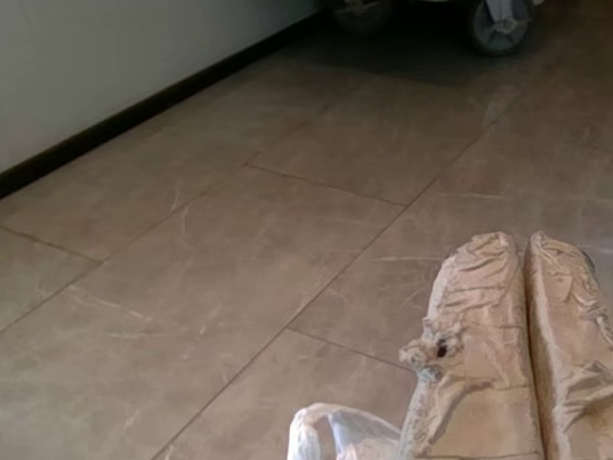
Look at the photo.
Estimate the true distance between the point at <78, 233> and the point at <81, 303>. 23.5 cm
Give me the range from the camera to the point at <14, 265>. 146.3 cm
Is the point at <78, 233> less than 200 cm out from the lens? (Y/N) Y
